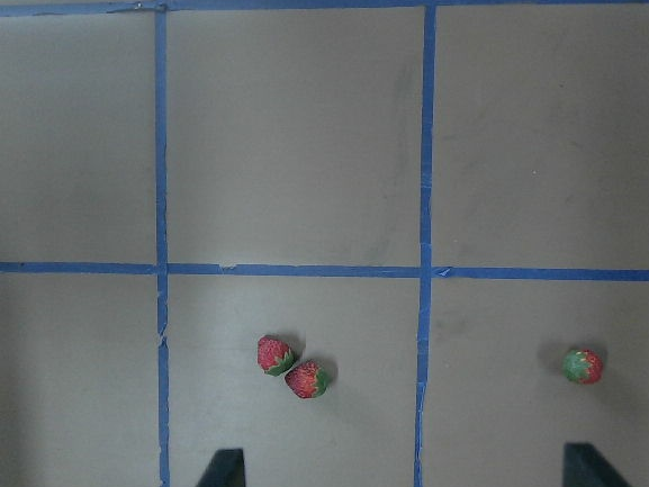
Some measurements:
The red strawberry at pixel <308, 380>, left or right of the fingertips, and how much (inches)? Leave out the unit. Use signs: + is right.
-2.4
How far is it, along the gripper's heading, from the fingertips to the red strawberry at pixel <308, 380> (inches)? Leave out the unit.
11.4
